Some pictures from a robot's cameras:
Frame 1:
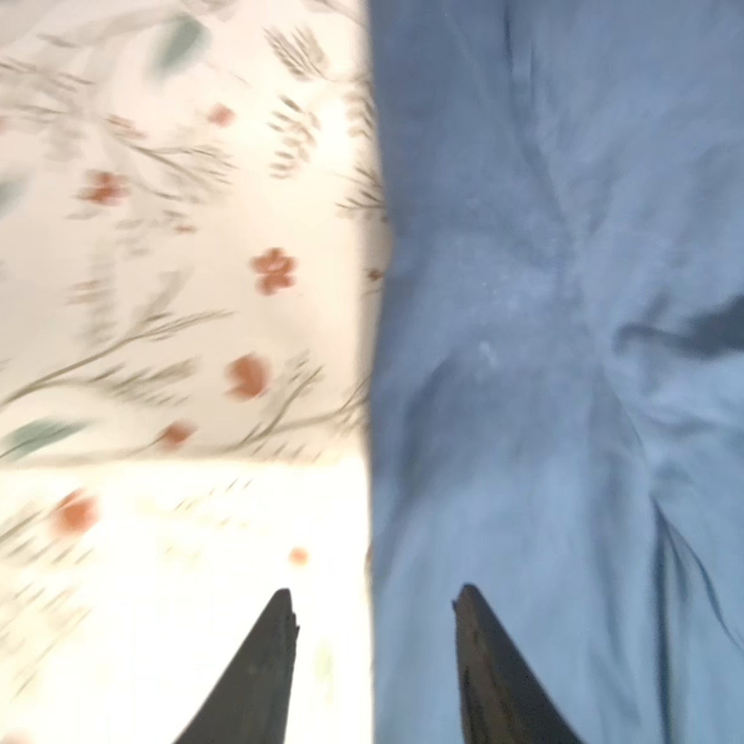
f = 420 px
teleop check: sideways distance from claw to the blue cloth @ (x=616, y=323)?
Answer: I'd say 0.092 m to the right.
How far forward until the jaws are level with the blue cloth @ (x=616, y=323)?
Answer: Roughly 0.085 m.
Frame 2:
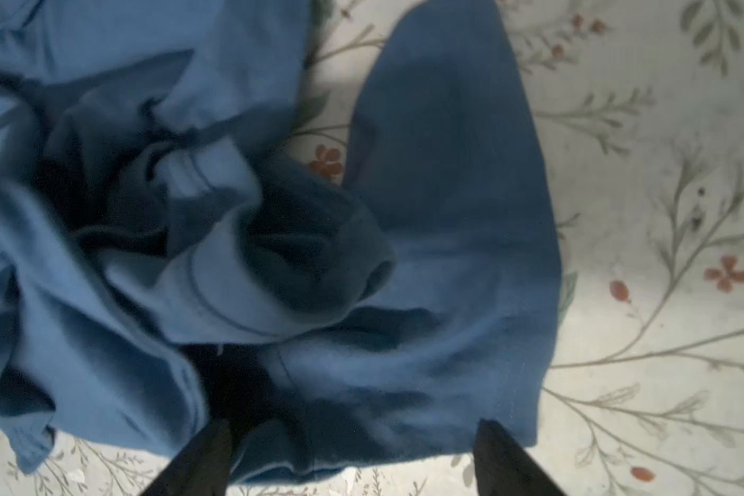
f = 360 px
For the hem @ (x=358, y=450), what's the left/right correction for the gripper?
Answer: Should be 0.003 m to the right.
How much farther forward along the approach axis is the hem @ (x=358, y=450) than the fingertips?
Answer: Around 0.033 m forward.
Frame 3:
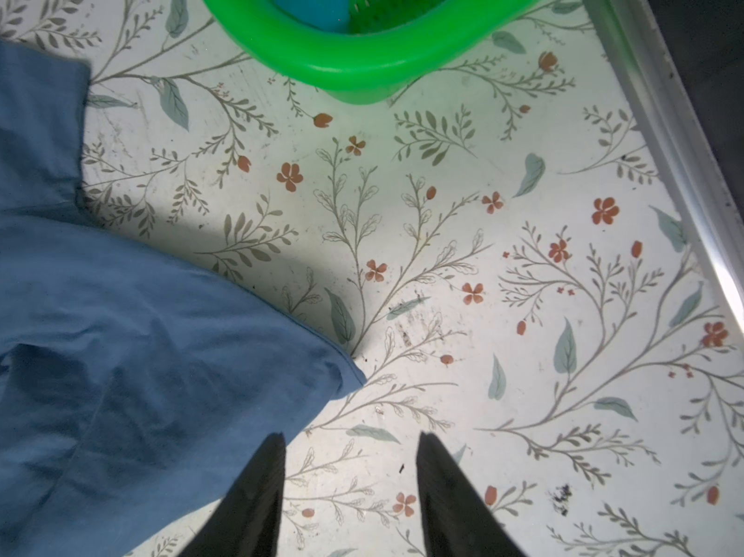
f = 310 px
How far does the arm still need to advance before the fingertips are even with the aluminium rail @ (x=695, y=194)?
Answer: About 0.128 m along the axis.
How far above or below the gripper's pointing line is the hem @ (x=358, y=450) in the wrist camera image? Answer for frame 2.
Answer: Approximately 0.053 m down.
